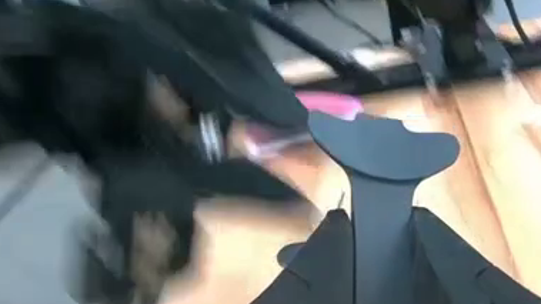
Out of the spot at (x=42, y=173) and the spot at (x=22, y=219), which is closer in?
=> spot at (x=22, y=219)
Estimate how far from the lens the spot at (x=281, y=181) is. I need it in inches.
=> 6.5
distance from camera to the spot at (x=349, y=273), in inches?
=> 2.9
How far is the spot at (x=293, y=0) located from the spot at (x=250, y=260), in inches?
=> 35.1
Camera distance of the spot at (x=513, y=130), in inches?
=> 20.7
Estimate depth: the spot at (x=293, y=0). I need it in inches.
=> 47.7
